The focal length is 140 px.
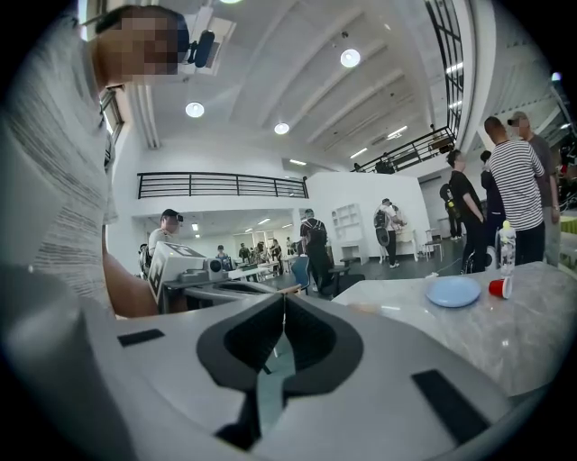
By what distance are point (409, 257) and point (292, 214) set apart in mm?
4175

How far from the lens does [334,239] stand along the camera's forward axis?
4788 millimetres

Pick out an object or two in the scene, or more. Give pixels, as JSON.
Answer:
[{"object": "plate", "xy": [454, 292]}]

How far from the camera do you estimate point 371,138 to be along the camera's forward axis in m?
6.189

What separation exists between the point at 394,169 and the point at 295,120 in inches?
178.88

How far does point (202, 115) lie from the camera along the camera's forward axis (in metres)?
3.549

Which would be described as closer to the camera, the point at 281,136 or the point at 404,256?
the point at 404,256

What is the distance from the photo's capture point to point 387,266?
2.851 meters

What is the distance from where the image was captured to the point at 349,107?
426.7 centimetres

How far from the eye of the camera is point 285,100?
393.5 cm

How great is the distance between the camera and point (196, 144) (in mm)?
3782

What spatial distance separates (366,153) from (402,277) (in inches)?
307.93

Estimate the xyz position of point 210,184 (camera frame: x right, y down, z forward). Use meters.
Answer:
(-2.371, -1.308, 3.767)

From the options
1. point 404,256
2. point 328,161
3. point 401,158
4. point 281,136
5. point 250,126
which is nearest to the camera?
point 404,256

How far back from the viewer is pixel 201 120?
3684 mm

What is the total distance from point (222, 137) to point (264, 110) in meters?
1.929

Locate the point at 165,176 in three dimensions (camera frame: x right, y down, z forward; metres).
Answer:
(-3.556, -1.473, 3.027)

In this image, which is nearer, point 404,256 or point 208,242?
point 404,256
